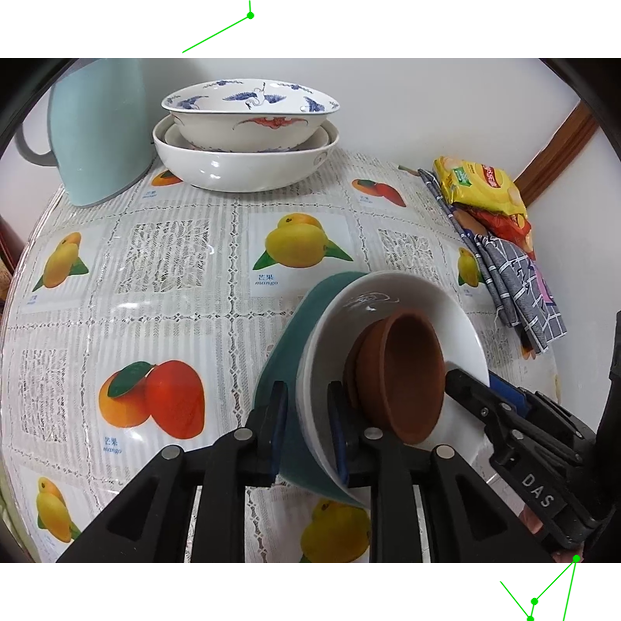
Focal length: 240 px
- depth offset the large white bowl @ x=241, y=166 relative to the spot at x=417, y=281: 0.030 m.
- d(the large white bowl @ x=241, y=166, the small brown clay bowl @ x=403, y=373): 0.184 m.
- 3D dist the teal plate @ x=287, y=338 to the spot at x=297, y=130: 0.175 m.
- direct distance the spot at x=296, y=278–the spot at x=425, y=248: 0.175 m.
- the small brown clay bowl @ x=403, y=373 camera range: 0.128 m.
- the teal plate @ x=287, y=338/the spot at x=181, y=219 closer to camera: The teal plate @ x=287, y=338.
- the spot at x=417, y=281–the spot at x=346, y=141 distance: 0.337 m.
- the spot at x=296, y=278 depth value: 0.185 m.
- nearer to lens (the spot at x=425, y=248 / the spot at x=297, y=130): The spot at x=297, y=130.
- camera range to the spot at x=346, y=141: 0.301 m.
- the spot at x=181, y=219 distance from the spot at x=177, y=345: 0.119 m.
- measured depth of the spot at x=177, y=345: 0.147 m.
